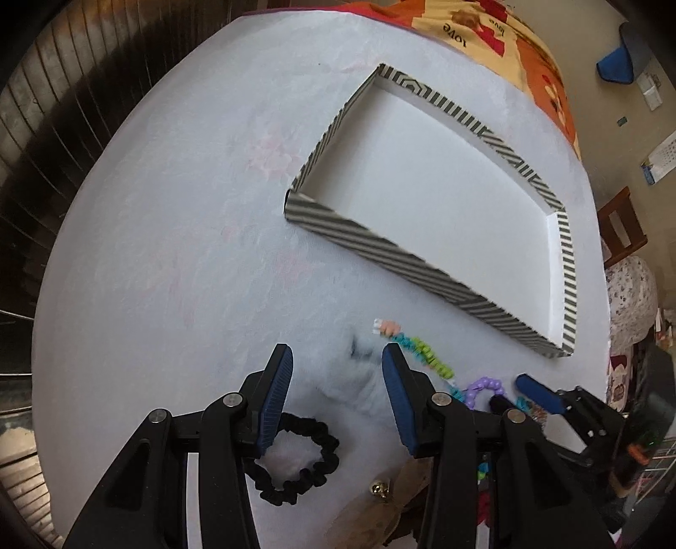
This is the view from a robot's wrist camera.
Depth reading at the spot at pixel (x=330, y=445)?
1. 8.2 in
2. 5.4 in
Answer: 2. 5.4 in
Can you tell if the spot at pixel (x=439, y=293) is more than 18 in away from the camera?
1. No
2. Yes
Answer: 1. No
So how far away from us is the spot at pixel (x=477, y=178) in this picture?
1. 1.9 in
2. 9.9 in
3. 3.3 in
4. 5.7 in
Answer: 2. 9.9 in
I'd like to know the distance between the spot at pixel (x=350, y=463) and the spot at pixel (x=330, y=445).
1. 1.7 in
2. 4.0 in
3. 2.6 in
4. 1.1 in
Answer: 4. 1.1 in
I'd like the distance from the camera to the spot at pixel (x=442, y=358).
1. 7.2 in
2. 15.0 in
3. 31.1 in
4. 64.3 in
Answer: 1. 7.2 in
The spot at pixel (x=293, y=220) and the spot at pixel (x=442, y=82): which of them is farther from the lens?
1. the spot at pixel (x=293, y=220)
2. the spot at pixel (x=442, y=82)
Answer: 2. the spot at pixel (x=442, y=82)
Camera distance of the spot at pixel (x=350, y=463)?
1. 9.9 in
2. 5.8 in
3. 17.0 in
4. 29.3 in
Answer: 2. 5.8 in
